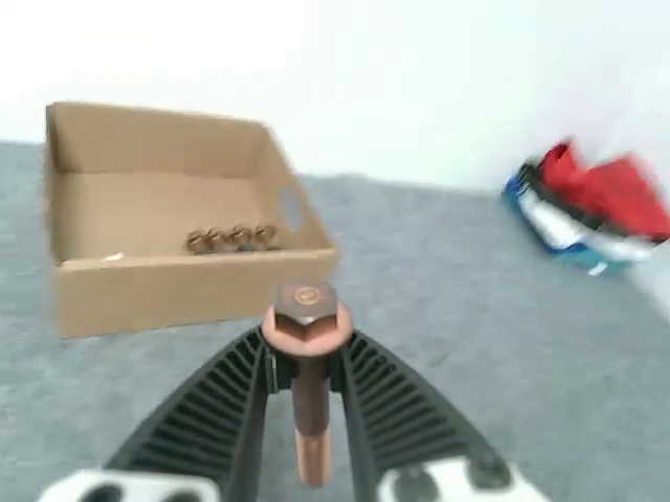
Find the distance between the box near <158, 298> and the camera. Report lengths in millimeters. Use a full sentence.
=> The z-distance from the camera to the box near <158, 298> is 317 mm.
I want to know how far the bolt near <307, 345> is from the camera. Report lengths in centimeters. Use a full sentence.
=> The range from the camera to the bolt near <307, 345> is 11.5 cm.
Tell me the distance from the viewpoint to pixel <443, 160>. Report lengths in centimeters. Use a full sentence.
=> Relative to the camera, pixel <443, 160> sits at a depth of 63.7 cm.
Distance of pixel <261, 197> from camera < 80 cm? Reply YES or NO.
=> YES
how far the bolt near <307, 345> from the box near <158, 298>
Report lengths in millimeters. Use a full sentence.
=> The direct distance between the bolt near <307, 345> and the box near <158, 298> works out to 231 mm.
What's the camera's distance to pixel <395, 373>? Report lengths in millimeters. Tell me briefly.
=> The distance from the camera to pixel <395, 373> is 103 mm.
